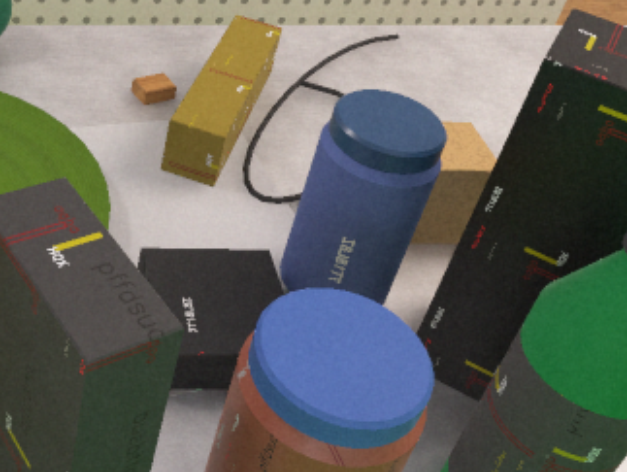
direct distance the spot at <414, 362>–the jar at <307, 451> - 5.5 centimeters
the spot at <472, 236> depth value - 50.6 centimeters
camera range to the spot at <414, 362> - 37.4 centimeters
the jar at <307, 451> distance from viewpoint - 35.2 centimeters
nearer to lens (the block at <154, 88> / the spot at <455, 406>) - The spot at <455, 406>
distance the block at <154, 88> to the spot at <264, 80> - 9.8 centimeters
